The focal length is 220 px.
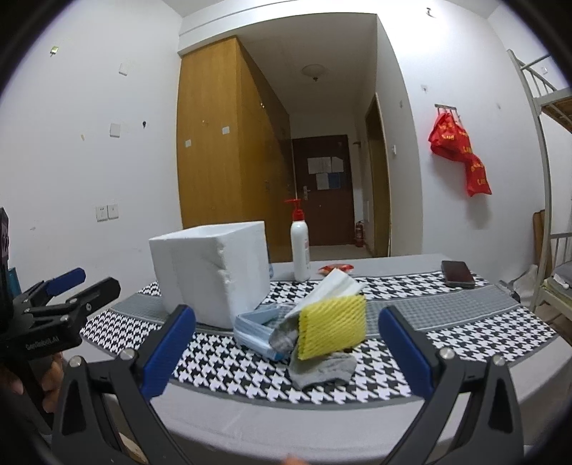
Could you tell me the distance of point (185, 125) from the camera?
152.1 cm

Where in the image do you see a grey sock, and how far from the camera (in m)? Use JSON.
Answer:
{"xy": [321, 368], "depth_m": 0.224}

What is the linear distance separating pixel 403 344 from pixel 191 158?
1.865m

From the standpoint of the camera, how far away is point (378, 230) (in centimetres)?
278.4

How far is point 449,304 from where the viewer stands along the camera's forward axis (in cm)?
31.4

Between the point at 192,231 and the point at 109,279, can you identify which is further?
the point at 192,231

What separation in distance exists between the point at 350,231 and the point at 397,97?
283.8cm

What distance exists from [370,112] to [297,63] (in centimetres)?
105.8

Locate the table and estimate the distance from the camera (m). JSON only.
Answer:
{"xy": [393, 260], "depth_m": 0.598}

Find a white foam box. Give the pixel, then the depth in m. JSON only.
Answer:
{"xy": [211, 271], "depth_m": 0.323}

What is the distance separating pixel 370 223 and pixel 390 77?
7.069ft

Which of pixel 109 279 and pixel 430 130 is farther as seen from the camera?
pixel 430 130

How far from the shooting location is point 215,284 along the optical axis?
1.071 ft

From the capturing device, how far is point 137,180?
119.4cm

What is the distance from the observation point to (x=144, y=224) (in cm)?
128.0

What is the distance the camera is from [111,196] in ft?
3.205

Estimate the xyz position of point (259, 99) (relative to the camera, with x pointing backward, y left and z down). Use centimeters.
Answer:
(-193.8, 29.1, -151.2)

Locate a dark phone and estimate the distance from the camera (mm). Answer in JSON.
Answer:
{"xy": [457, 273], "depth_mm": 403}

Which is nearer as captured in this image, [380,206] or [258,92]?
[258,92]

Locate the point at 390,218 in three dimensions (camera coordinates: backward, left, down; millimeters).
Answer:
(-2053, -1064, -251)

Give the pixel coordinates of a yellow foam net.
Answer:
(332, 327)

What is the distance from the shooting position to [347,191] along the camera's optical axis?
3.791 metres
